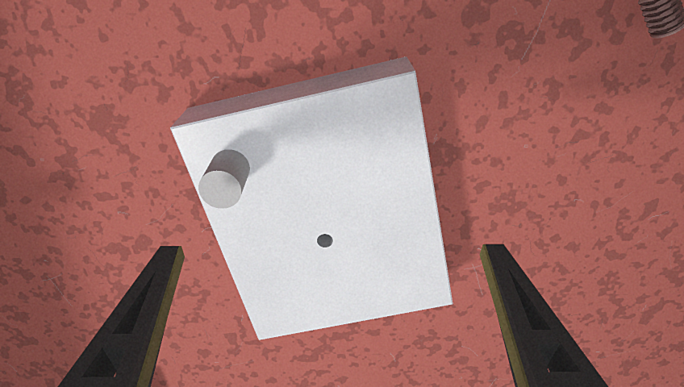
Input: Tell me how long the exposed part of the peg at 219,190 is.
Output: 0.015 m
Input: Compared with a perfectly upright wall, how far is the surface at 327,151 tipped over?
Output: 90 deg
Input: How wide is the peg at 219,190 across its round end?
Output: 0.012 m
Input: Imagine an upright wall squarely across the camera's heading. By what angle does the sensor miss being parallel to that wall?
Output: 62 deg
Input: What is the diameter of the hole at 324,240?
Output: 0.005 m
